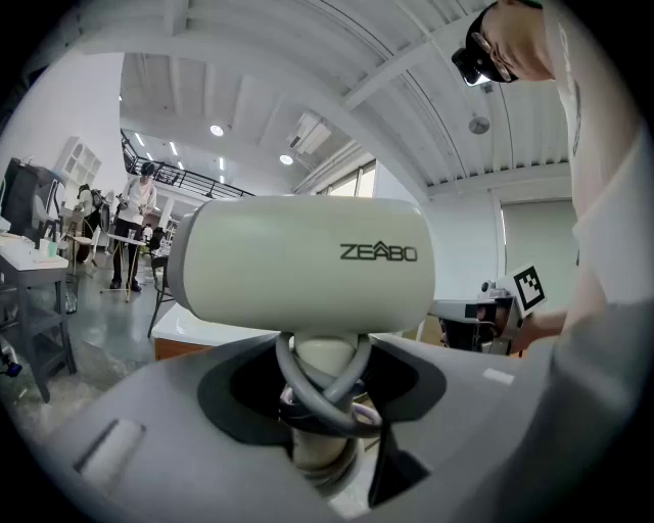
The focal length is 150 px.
Find the depth of the surface at (389, 123). Maybe 4.4ft.
Find the depth of the surface at (206, 183). Maybe 15.9ft.
Find the depth of the surface at (366, 174). Maybe 14.3ft.
